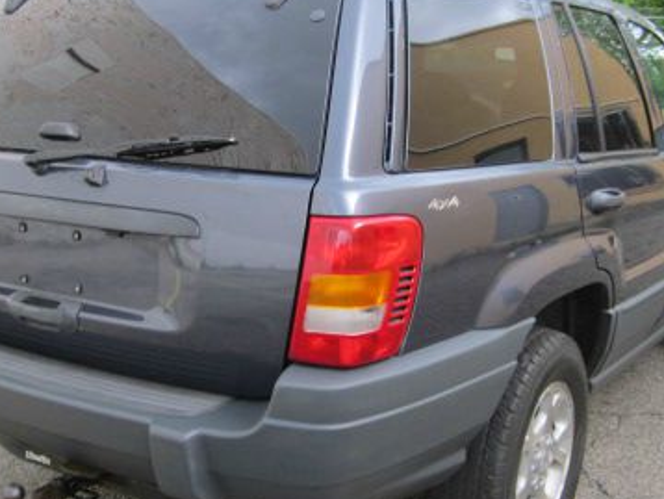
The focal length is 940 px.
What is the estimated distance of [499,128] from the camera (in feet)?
8.88

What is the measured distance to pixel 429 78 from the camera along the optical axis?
8.14 ft

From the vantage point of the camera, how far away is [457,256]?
7.83 feet

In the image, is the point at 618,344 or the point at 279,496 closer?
the point at 279,496

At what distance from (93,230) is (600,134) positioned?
1.81 meters

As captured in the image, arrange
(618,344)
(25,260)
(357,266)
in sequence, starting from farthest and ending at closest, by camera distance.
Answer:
(618,344) → (25,260) → (357,266)

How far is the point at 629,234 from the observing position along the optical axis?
336 cm

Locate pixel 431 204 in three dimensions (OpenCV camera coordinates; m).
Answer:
(0.24, -0.11, 2.31)

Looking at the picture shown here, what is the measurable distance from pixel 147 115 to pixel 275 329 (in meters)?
0.68

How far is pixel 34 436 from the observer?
248cm

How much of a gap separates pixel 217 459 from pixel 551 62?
1732mm

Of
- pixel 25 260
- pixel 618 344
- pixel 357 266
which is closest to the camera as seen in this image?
pixel 357 266

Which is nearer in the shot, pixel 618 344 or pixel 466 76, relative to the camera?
pixel 466 76

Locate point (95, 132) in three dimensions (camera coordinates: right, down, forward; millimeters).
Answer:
(-627, -310, 2490)

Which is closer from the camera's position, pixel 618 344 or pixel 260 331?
pixel 260 331

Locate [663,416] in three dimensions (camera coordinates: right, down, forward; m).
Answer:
(1.49, 0.75, 4.18)

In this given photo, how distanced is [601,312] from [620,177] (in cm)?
48

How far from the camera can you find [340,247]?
2.14 metres

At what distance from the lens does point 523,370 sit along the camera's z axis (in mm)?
2657

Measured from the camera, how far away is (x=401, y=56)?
2406mm

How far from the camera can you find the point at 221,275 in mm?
2217

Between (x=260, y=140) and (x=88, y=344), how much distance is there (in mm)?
712

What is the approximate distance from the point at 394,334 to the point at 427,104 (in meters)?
0.63
